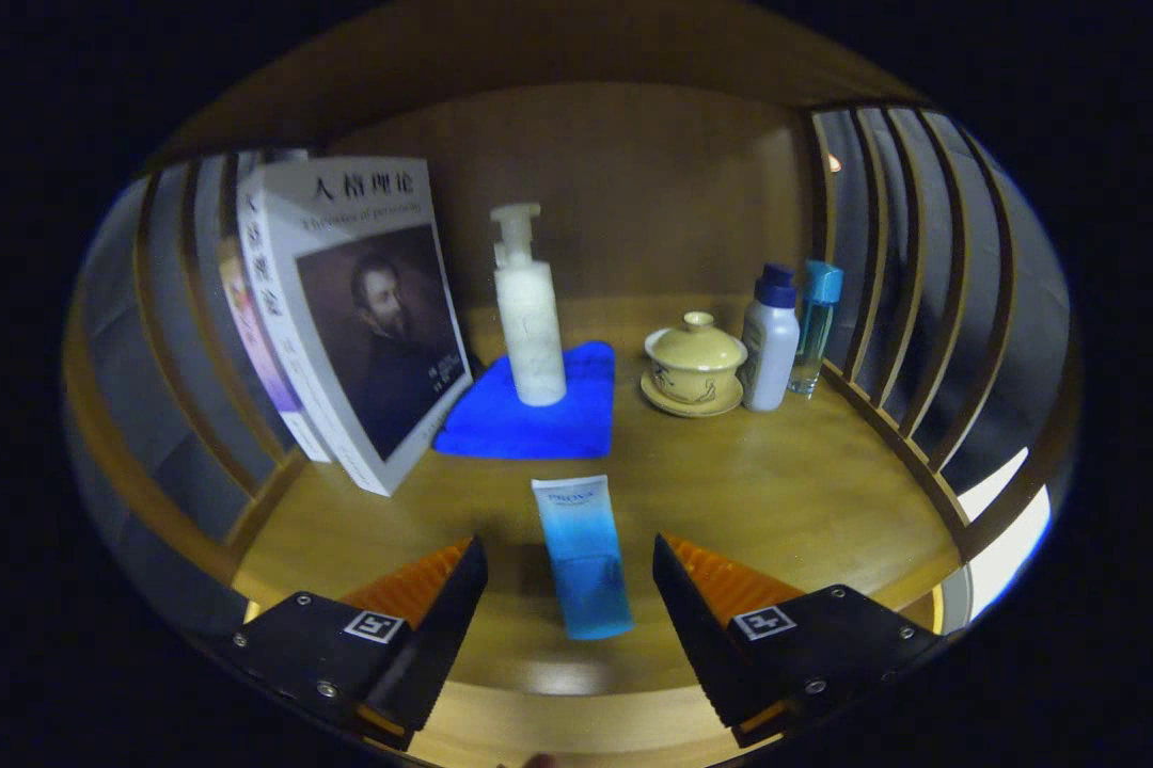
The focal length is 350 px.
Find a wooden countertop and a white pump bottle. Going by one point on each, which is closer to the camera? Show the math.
Wooden countertop: at (791, 501), depth: about 18.4 cm
White pump bottle: at (528, 308), depth: about 23.9 cm
Compare the depths: 18.4 < 23.9
Closer to the camera: wooden countertop
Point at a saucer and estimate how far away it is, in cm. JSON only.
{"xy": [692, 409], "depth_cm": 26.2}
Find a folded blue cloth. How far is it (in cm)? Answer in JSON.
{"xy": [533, 411], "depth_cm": 27.0}
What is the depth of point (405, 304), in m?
0.233
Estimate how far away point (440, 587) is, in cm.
9.8
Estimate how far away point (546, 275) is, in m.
0.235
